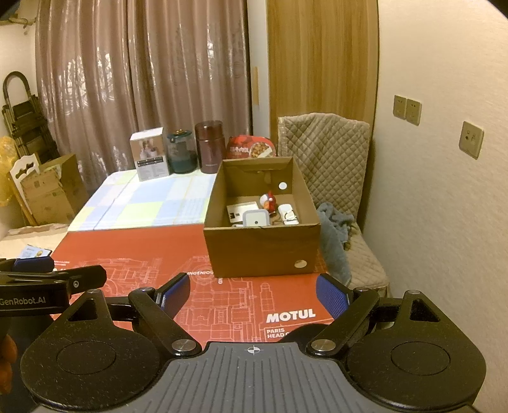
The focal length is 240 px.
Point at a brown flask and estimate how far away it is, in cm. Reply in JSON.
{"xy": [209, 146], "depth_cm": 85.4}
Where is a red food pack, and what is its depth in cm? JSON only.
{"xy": [250, 146], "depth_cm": 88.0}
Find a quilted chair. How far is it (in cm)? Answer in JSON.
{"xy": [327, 152], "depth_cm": 95.6}
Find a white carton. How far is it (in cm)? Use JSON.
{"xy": [149, 157], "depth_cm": 84.8}
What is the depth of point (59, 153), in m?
1.613
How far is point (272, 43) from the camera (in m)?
0.736
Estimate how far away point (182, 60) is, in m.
1.376
